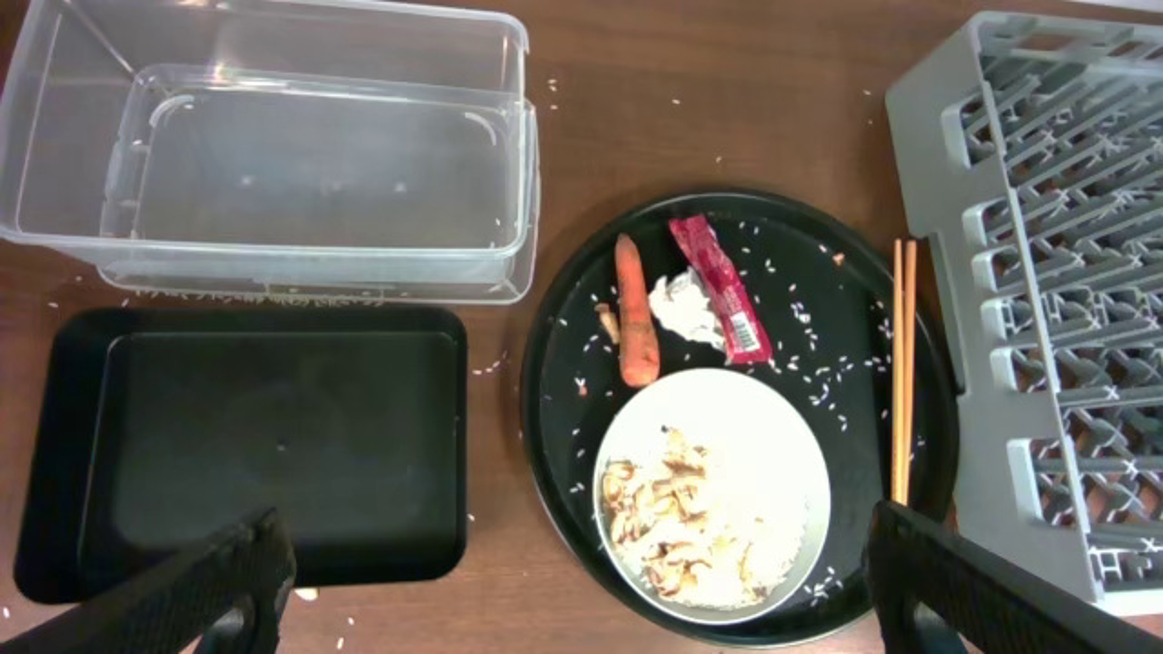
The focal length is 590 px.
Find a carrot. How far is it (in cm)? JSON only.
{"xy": [640, 342], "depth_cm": 45.6}
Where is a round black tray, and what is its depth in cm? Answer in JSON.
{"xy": [782, 237], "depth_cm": 52.5}
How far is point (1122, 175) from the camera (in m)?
0.575
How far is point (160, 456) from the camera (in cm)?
41.4
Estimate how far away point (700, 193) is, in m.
0.503
